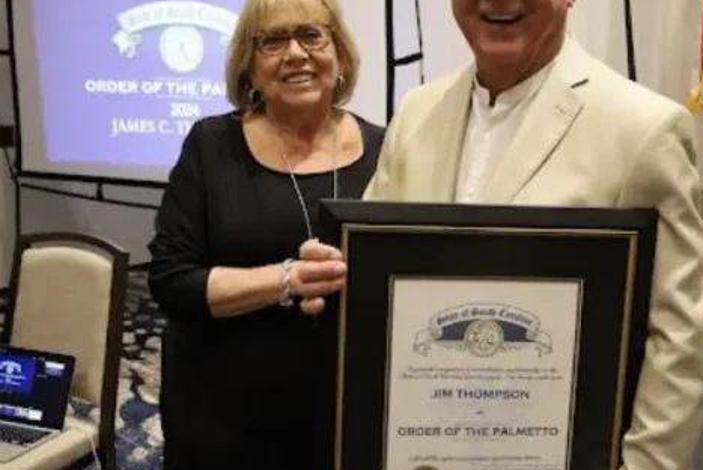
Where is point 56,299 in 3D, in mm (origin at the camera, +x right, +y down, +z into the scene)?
(-826, 179, 2628)

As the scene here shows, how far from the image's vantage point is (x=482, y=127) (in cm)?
112

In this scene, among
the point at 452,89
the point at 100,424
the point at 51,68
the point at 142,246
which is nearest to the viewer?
the point at 452,89

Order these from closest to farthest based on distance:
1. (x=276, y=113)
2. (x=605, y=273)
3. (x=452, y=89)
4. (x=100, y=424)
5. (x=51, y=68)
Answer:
(x=605, y=273), (x=452, y=89), (x=276, y=113), (x=100, y=424), (x=51, y=68)

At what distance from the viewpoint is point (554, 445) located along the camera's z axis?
0.99 metres

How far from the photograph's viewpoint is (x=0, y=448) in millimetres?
2397

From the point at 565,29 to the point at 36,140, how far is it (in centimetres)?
405

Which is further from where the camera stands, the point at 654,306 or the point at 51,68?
the point at 51,68

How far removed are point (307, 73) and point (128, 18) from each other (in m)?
2.87

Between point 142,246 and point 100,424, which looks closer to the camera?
point 100,424

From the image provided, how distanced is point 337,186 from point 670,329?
0.81 m

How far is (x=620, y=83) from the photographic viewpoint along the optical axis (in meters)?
1.00

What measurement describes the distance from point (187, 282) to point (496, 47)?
72 centimetres

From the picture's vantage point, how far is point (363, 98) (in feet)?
11.5

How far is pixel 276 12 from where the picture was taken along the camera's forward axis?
160cm

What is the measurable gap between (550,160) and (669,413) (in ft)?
0.96

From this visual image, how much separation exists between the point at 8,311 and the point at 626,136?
2.19m

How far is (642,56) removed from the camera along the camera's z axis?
13.7 ft

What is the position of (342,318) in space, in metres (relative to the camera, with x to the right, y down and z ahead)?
(-0.01, 0.09, 0.98)

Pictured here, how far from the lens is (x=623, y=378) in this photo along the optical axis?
3.19 feet

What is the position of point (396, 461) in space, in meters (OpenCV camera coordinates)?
(0.05, 0.24, 1.00)

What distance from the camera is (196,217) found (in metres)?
1.59

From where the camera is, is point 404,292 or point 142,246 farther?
point 142,246
